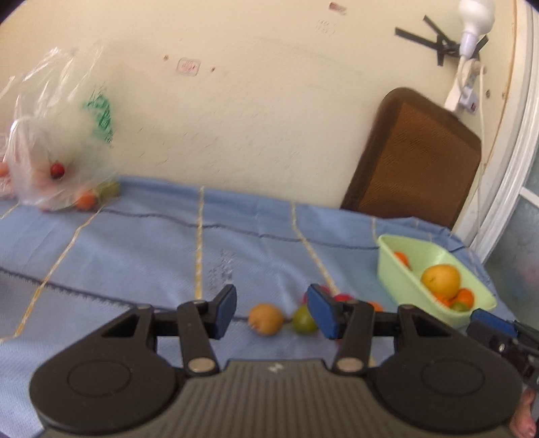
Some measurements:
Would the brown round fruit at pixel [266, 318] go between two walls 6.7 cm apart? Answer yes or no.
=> yes
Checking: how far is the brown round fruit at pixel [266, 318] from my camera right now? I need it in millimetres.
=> approximately 195 mm
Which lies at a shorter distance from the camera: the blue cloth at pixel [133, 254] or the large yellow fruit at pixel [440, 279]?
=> the blue cloth
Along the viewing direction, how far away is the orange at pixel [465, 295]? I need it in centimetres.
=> approximately 28.0 cm
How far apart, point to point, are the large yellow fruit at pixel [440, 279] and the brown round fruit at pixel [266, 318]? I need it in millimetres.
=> approximately 241 mm
